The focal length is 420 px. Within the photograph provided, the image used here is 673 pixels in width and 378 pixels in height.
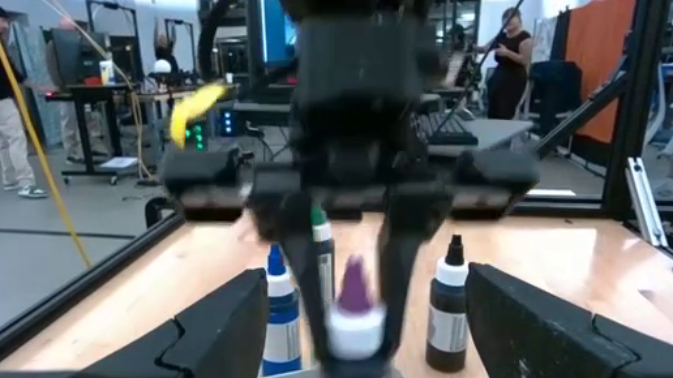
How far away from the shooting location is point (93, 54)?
11.791 feet

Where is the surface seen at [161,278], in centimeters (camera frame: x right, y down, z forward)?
(-21.8, 11.1, 51.4)

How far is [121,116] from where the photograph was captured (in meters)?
4.135

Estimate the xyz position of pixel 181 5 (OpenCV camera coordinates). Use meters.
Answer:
(-1.804, -2.136, 4.914)

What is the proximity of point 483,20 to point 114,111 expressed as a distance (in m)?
3.525

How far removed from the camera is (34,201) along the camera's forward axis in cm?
349.6

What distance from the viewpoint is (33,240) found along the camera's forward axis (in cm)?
271.5

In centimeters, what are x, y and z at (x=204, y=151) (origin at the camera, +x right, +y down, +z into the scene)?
(-6.4, -1.8, 20.2)

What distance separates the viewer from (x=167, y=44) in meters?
4.590

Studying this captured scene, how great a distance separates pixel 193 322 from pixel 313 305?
0.118 meters

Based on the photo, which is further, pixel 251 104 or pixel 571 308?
pixel 251 104

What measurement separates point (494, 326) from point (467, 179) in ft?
0.421

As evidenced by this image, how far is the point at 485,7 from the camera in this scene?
4026 mm

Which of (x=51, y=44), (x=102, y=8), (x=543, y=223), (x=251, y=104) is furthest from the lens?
(x=102, y=8)

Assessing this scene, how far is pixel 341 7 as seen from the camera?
0.209 meters

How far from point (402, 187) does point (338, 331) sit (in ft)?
0.245

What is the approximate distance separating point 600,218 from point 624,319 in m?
0.343

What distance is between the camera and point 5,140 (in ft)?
10.810

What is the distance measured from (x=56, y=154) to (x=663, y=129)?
19.755 ft

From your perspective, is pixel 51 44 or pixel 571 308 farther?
pixel 51 44

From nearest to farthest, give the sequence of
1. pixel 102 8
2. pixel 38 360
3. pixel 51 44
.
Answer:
pixel 38 360, pixel 51 44, pixel 102 8

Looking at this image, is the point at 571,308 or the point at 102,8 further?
the point at 102,8

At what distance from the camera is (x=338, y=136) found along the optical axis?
20.7cm
